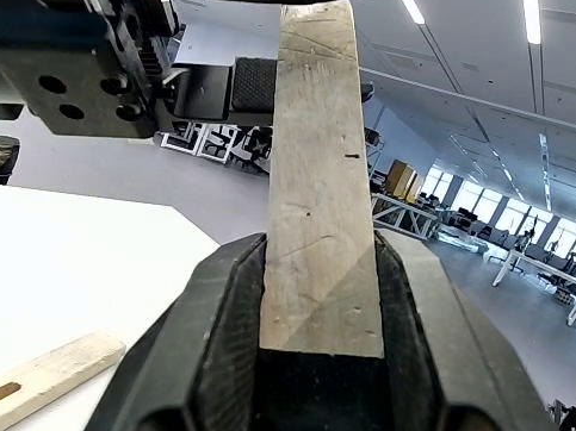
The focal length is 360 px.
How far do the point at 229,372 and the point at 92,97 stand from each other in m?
0.100

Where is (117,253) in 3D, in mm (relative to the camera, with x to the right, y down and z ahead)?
(-268, 59, 587)

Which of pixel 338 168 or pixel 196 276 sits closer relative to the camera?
pixel 196 276

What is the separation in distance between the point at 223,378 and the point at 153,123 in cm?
11.3

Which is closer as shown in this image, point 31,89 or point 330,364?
point 330,364

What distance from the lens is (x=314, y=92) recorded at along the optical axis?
0.124 m

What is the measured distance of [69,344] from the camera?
0.354m

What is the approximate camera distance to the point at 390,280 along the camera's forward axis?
8.1 centimetres

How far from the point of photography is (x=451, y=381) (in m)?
0.054

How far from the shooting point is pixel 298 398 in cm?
7.9

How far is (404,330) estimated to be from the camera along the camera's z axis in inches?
2.62

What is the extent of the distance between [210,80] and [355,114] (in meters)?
0.074

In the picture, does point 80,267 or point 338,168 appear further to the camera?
point 80,267

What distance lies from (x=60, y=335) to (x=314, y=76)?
1.263ft

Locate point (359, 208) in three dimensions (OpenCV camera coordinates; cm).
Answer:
(2.1, -0.2, 10.5)

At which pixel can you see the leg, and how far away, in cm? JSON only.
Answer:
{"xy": [315, 95], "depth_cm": 12.4}

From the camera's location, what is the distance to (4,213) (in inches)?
22.27

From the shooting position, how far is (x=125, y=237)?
2.131 ft
